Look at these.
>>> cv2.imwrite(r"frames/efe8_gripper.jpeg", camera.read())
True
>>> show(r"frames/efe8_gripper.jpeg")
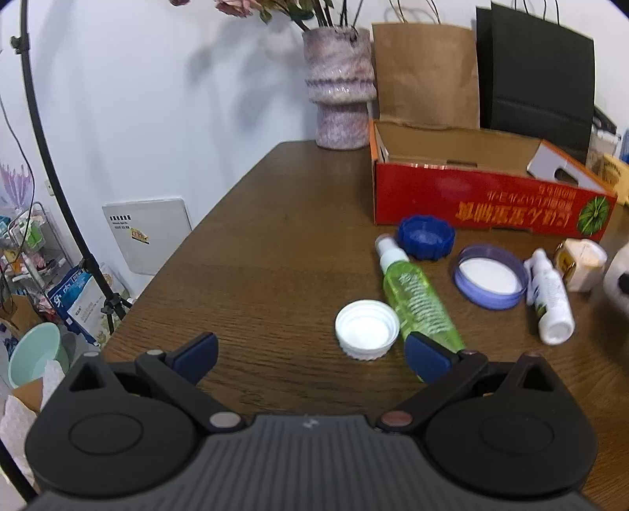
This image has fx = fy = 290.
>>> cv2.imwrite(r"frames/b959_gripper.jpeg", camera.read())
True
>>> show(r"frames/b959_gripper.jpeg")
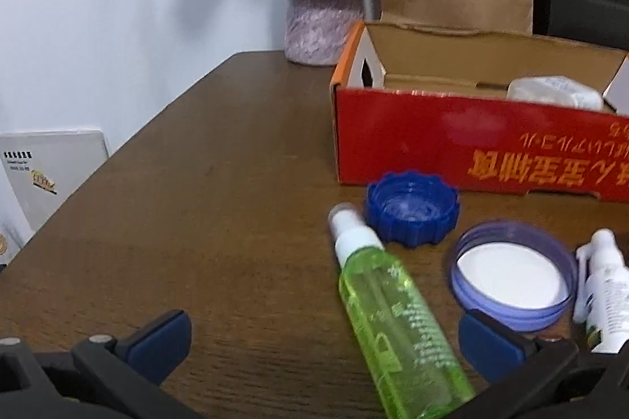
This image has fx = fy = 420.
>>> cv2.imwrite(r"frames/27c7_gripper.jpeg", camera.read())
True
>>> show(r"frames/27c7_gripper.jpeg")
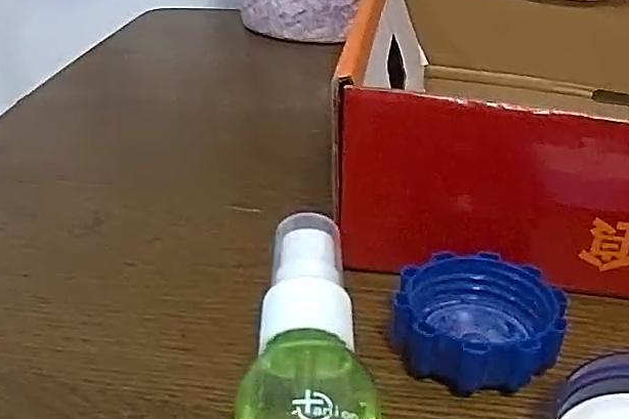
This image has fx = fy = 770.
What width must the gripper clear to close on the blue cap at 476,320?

approximately 5.3 centimeters

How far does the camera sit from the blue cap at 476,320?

approximately 23.2 centimeters

